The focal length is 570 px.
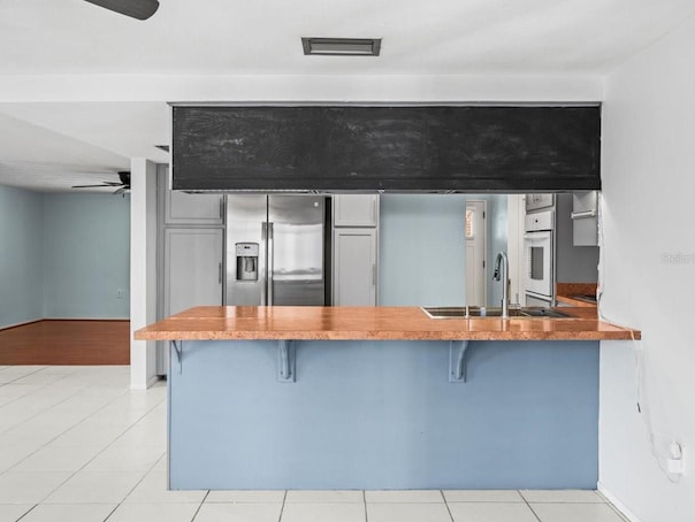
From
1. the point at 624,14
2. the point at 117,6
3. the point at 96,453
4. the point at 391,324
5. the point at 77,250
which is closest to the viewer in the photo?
the point at 117,6

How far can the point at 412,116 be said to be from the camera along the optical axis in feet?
10.6

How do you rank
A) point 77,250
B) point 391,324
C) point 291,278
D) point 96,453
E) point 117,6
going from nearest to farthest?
point 117,6 < point 391,324 < point 96,453 < point 291,278 < point 77,250

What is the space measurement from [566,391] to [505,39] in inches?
75.6

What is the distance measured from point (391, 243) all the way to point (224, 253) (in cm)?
167

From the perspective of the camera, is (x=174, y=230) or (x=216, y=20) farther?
(x=174, y=230)

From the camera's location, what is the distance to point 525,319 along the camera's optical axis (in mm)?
3295

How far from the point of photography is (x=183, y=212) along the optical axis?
5.62 metres

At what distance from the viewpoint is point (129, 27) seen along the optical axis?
8.19 feet

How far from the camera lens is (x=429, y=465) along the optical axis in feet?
10.4

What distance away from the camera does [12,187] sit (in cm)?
932

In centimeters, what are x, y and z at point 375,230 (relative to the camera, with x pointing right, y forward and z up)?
(27, 547, 29)

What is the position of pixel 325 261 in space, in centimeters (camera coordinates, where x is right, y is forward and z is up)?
(-21, 543, -1)

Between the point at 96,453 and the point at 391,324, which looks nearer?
the point at 391,324

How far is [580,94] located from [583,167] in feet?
1.33

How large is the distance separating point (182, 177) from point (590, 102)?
2.35m

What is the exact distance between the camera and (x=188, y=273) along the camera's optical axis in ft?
18.5

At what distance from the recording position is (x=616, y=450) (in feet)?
9.75

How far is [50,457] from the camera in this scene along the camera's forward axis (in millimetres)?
3628

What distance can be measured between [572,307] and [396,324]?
4.74 feet

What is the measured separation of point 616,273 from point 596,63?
1.10m

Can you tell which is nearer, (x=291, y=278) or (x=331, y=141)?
(x=331, y=141)

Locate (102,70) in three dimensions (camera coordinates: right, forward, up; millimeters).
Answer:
(-1345, 3118, 1048)
